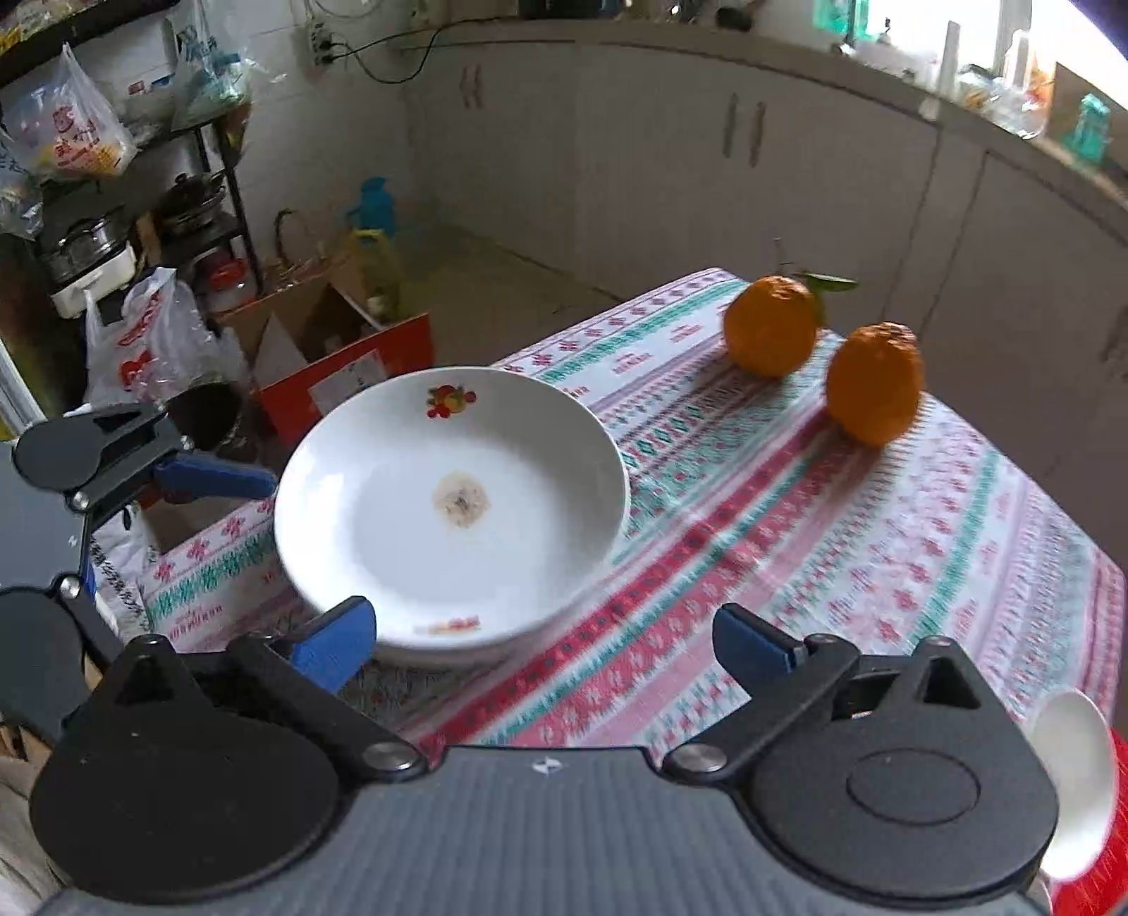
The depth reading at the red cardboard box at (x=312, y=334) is 99 cm.
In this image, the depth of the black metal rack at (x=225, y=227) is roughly 107 cm.
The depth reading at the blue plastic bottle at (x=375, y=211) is 142 cm.
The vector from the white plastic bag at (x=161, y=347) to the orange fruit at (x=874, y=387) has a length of 124 cm.
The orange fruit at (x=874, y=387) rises 9 cm from the table.
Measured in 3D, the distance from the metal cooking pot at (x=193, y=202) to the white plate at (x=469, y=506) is 136 cm.
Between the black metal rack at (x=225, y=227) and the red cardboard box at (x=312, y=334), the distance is 51 cm.
